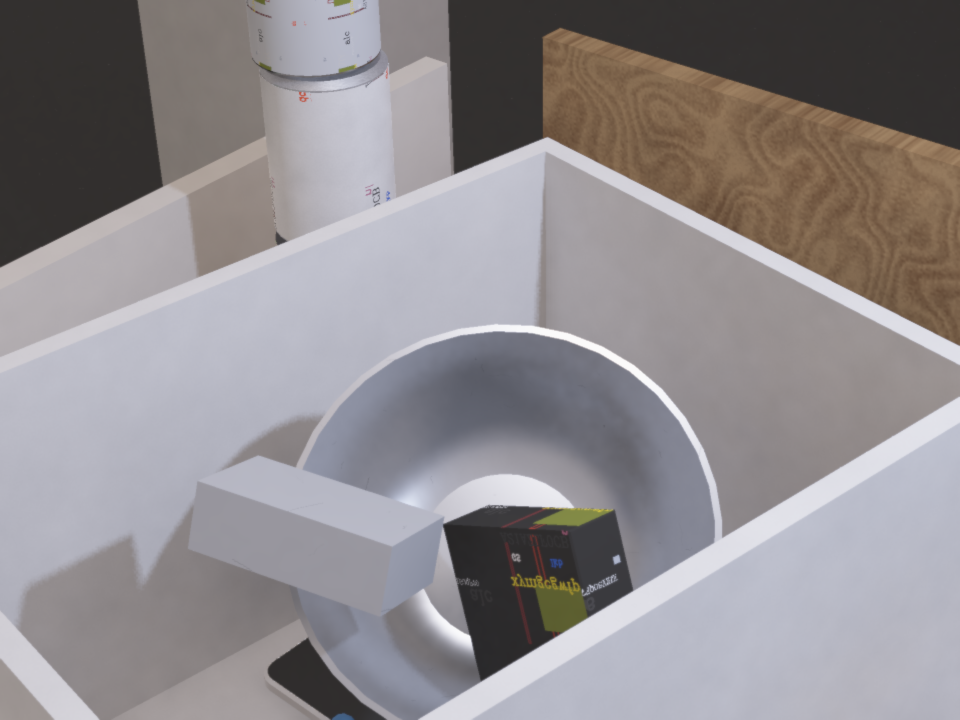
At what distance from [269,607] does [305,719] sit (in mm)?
70

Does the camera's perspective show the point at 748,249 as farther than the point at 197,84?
No

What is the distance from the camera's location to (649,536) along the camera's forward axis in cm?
80.9

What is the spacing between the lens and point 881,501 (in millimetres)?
702

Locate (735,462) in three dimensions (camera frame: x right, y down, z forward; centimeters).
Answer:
(12.7, 5.1, 89.4)

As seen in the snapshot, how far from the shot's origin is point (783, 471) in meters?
0.87

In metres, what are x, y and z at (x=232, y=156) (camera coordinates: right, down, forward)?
(-0.161, -0.132, 1.164)

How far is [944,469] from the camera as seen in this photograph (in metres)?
0.72

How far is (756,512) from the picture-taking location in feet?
2.94

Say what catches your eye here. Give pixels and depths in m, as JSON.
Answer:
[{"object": "can", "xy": [328, 147], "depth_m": 1.016}]

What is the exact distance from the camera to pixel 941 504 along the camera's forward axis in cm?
73.6

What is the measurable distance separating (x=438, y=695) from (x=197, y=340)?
196mm

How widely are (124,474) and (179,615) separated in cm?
9.8

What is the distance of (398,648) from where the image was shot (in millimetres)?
797

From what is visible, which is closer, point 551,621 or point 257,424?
point 551,621

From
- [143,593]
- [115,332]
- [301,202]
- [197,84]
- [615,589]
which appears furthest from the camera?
[197,84]

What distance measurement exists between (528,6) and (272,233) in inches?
96.35

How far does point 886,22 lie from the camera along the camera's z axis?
3.45 m
